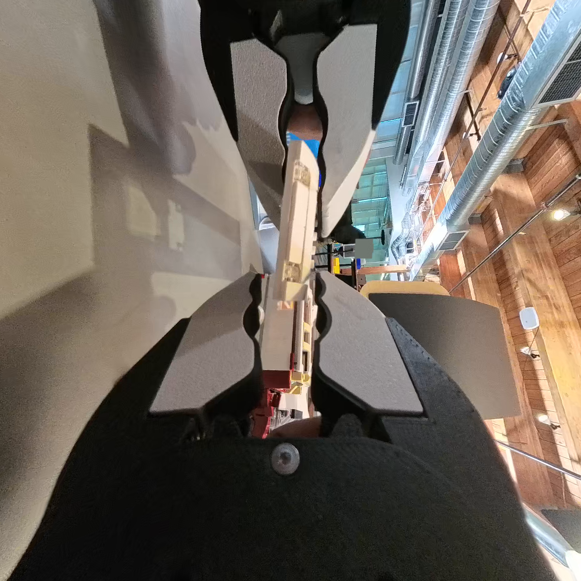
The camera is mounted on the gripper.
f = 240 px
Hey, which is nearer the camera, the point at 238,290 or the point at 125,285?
The point at 238,290
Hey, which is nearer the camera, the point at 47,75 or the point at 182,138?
The point at 47,75
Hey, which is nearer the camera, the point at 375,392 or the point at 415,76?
The point at 375,392
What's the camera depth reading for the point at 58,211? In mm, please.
103 millimetres
